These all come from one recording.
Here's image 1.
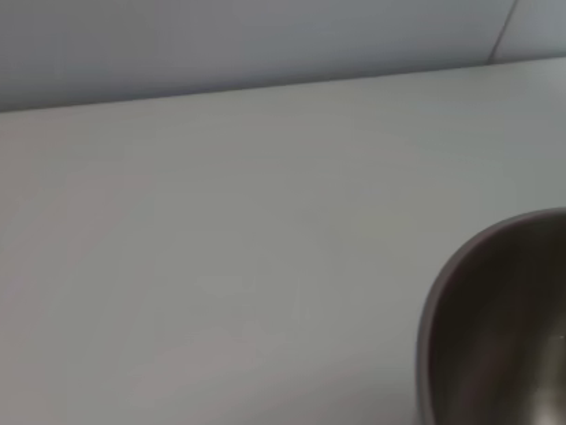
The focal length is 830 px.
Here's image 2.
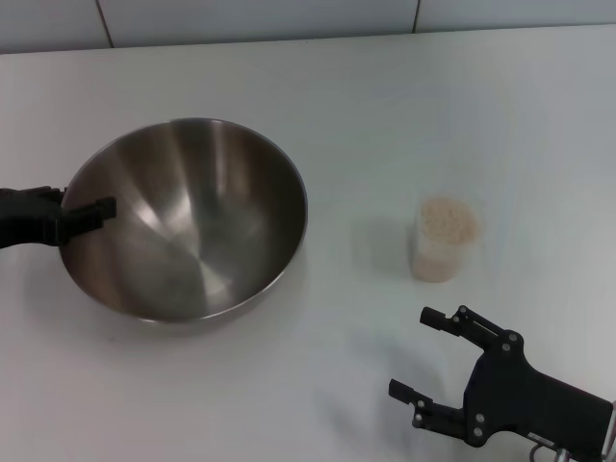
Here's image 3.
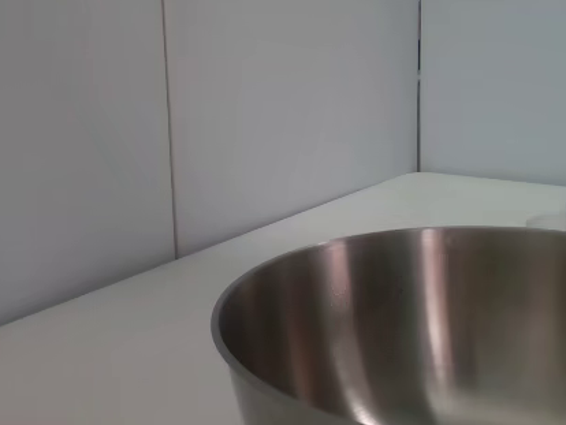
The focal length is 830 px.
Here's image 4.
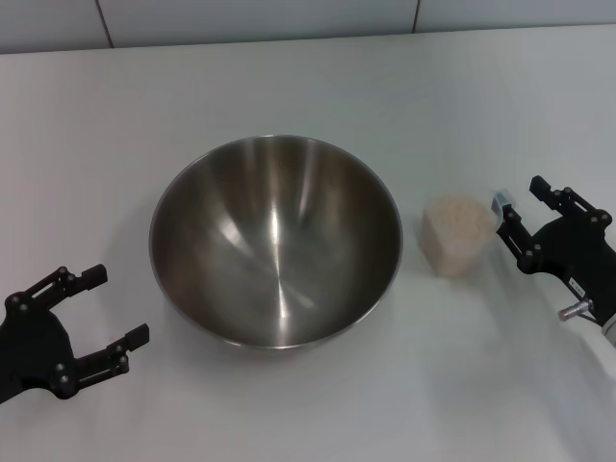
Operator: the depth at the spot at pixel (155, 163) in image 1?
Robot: 397 millimetres
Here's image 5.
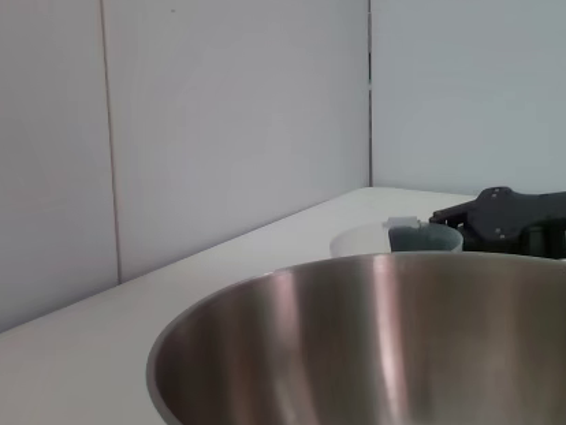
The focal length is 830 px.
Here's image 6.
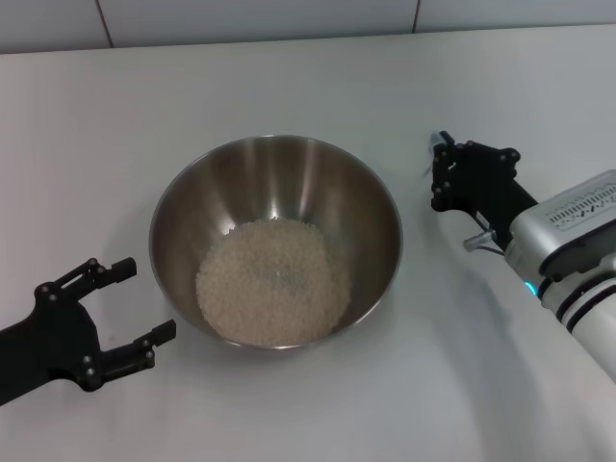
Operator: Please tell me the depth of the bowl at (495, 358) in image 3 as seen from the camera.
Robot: 409 millimetres
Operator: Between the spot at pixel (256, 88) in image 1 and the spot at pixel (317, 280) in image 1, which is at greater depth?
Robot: the spot at pixel (256, 88) in image 1
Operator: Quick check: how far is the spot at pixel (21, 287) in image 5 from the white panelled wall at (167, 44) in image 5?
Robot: 219 millimetres
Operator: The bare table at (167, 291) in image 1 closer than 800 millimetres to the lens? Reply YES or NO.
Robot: YES
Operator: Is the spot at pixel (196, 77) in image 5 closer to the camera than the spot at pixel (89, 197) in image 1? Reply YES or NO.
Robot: NO
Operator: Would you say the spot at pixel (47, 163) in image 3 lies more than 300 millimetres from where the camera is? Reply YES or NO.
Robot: YES
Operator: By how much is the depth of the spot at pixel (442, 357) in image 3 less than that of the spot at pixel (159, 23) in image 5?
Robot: 242 millimetres
